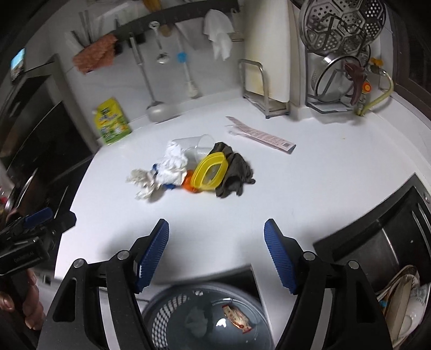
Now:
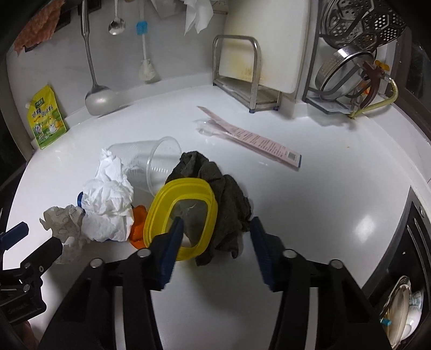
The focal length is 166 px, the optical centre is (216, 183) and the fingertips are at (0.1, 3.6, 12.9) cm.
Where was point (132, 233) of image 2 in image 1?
[185, 181]
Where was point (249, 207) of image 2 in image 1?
[248, 169]
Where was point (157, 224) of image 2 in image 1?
[198, 177]
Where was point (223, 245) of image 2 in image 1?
[230, 185]
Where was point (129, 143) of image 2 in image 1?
[182, 139]
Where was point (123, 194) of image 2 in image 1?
[181, 161]
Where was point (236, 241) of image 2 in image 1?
[238, 186]
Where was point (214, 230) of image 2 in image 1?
[224, 176]
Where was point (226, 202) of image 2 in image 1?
[232, 163]
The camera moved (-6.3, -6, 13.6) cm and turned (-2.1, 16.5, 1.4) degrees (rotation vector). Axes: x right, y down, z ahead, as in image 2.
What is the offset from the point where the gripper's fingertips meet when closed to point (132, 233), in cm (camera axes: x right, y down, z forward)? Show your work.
In image 1: (185, 181)
Lens distortion: too large to triangulate
Estimated depth ≈ 13.8 cm
Right of the camera ≈ -7.9 cm
Down from the camera ≈ 4.7 cm
From the fingertips = (right, down, depth) − fingertips = (-7.9, 4.7, 13.8) − (0.1, 3.6, 12.9) = (-8.0, 1.1, 0.9) cm
Would closing now pinch that exact spot? no
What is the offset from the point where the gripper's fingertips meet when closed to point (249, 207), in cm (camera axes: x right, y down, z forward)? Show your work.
In image 1: (248, 169)
Lens distortion: small
With the camera's turn undone = (248, 169) rotated by (2.1, -16.5, -1.4) degrees = (199, 163)
Disparity in x = 199 − 249 = -50 px
Pixels from centre = 199 − 216 = -17 px
Depth = (focal length × move right − pixels from centre × move ahead) / disparity = (166 × (-6.3) − (-17) × 13.6) / (-50) = (-1045.8 − (-231.2)) / (-50) = -814.6 / (-50) = 16.3 cm
Right of the camera = (x − centre x) × depth / focal length = (249 − 216) × 16.3 / 166 = 3.2 cm
Down from the camera = (y − centre y) × depth / focal length = (207 − 183) × 16.3 / 166 = 2.4 cm
From the fingertips = (right, down, depth) − fingertips = (3.2, 2.4, 16.3) − (0.1, 3.6, 12.9) = (3.1, -1.2, 3.4) cm
Would closing now pinch that exact spot? no
